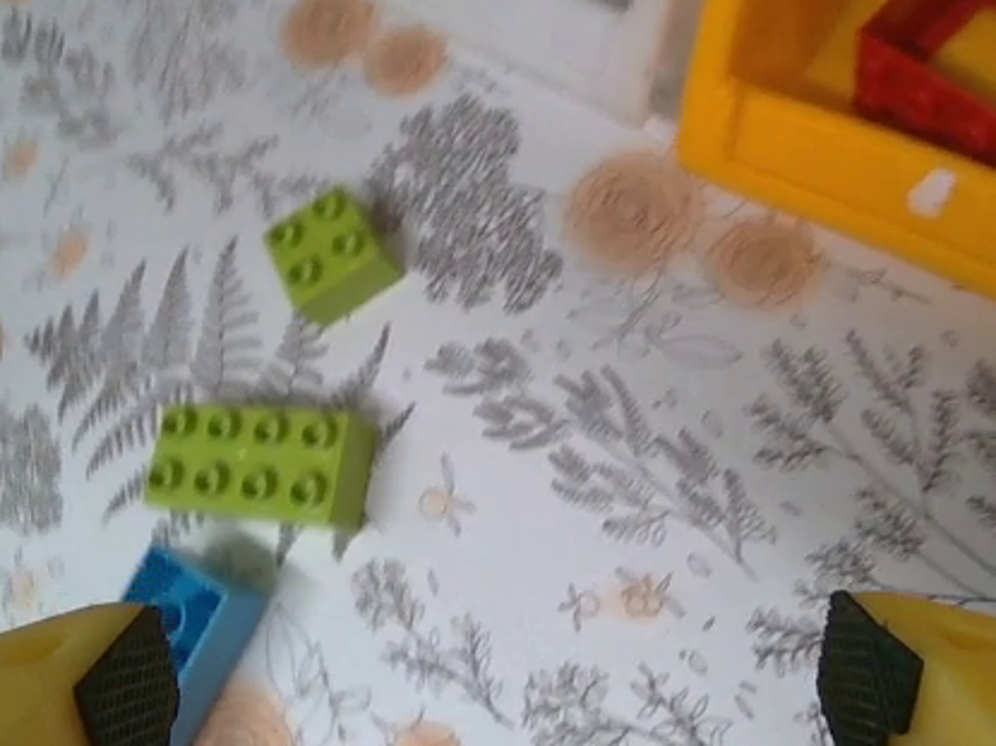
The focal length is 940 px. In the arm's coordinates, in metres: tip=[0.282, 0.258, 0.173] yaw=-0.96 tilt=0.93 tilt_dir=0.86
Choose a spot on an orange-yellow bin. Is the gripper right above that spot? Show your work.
Orange-yellow bin: pixel (790, 70)
Where the gripper would land: (697, 694)
Offset right in the image ≈ 0.048 m
Offset up in the image ≈ 0.164 m
Image right, in the arm's axes = (cos(yaw), sin(yaw)) = (cos(-0.96), sin(-0.96)) = (0.574, -0.819)
Image up, in the arm's axes = (-sin(yaw), cos(yaw)) = (0.819, 0.574)
Move = offset right × image right + offset up × image up = 0.048 × (0.574, -0.819) + 0.164 × (0.819, 0.574) = (0.162, 0.055) m
Goal = tip + move = (0.282, 0.258) + (0.162, 0.055) = (0.444, 0.313) m
Length of the move = √(0.162² + 0.055²) = 0.171 m
Lined up (within 0.02 m)? 0.171 ≥ 0.02, so no
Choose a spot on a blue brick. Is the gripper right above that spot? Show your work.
Blue brick: pixel (202, 617)
Where the gripper would land: (697, 694)
Offset right in the image ≈ -0.131 m
Offset up in the image ≈ 0.024 m
Image right, in the arm's axes = (cos(yaw), sin(yaw)) = (cos(-0.96), sin(-0.96)) = (0.574, -0.819)
Image up, in the arm's axes = (-sin(yaw), cos(yaw)) = (0.819, 0.574)
Move = offset right × image right + offset up × image up = -0.131 × (0.574, -0.819) + 0.024 × (0.819, 0.574) = (-0.056, 0.121) m
Goal = tip + move = (0.282, 0.258) + (-0.056, 0.121) = (0.226, 0.379) m
Length of the move = √((-0.056)² + 0.121²) = 0.133 m
Lined up (within 0.02 m)? 0.133 ≥ 0.02, so no
